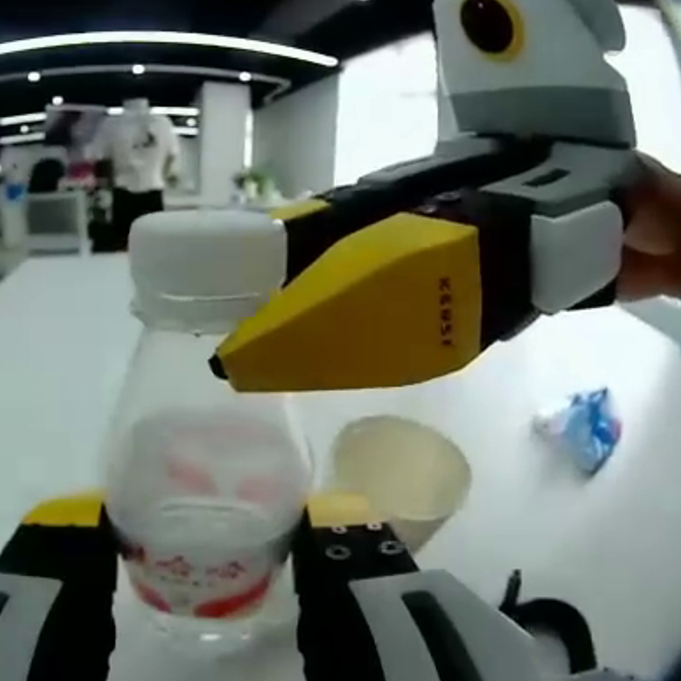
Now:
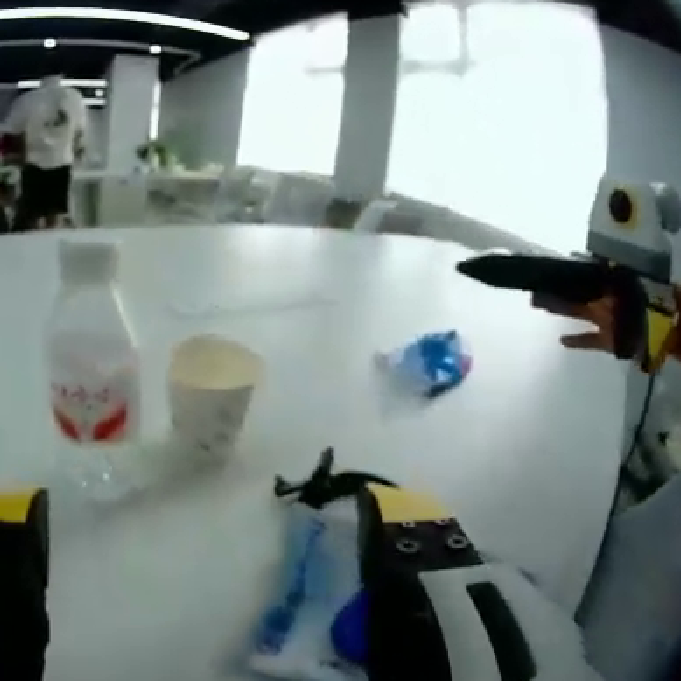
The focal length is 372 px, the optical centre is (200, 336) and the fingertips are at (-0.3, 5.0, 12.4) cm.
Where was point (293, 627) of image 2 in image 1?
out of view
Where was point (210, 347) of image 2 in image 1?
[392, 441]
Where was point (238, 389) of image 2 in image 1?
[431, 520]
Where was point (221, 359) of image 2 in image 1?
[406, 463]
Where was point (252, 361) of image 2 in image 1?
[457, 470]
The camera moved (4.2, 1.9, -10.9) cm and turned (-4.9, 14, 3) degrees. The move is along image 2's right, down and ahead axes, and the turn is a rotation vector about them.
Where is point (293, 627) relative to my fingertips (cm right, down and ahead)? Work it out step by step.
Match in image 1: out of view, so can't triangulate
Depth ≈ 14.9 cm
Right of the camera ≈ 4.9 cm
Down from the camera ≈ 15.5 cm
Offset = (right, down, depth) - fingertips = (4.9, 15.5, 14.9) - (-0.3, 5.0, 12.4) = (5.2, 10.5, 2.5) cm
Between the fingers? no
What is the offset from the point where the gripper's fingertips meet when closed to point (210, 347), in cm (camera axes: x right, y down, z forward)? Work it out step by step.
Match in image 1: (392, 441)
Lens distortion: too large to triangulate
Depth ≈ 29.2 cm
Right of the camera = (x - centre x) * depth / focal length = (210 - 200) * 29.2 / 372 = 0.8 cm
Down from the camera = (y - centre y) * depth / focal length = (347 - 336) * 29.2 / 372 = 0.9 cm
Offset = (right, down, depth) - fingertips = (0.8, 0.9, 29.2) - (-0.3, 5.0, 12.4) = (1.1, -4.1, 16.8) cm
Between the fingers? no
